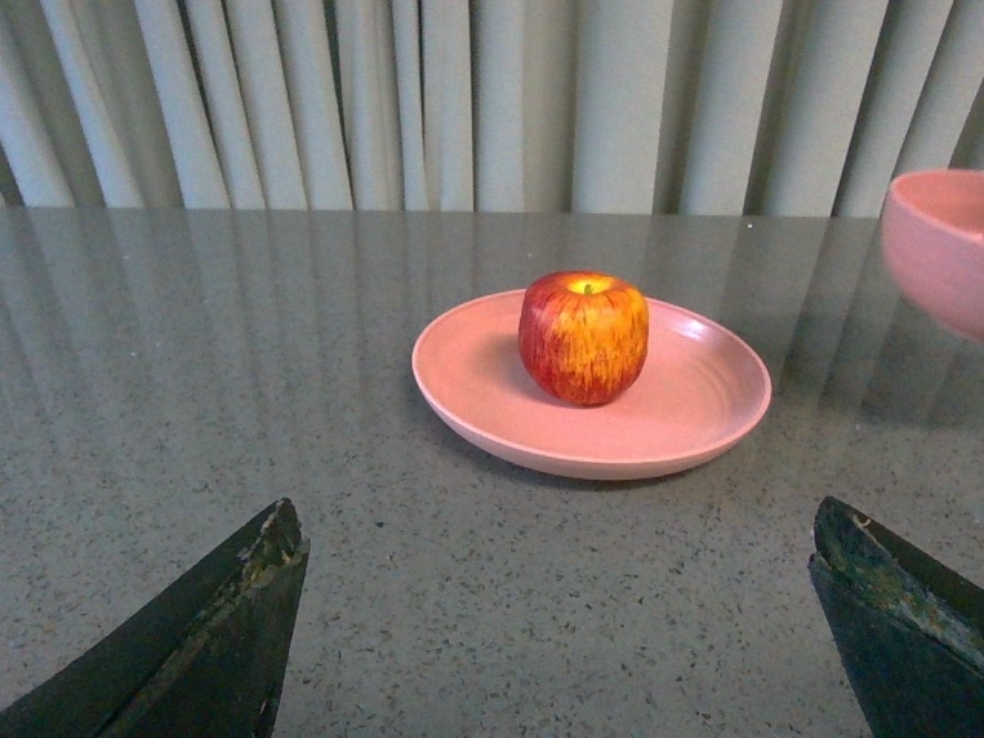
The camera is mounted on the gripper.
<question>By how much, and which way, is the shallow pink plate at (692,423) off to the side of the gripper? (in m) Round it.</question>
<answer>right by 0.10</answer>
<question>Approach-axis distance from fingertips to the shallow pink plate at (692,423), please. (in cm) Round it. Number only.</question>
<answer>19</answer>
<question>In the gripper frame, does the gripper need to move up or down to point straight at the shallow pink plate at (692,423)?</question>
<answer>down</answer>
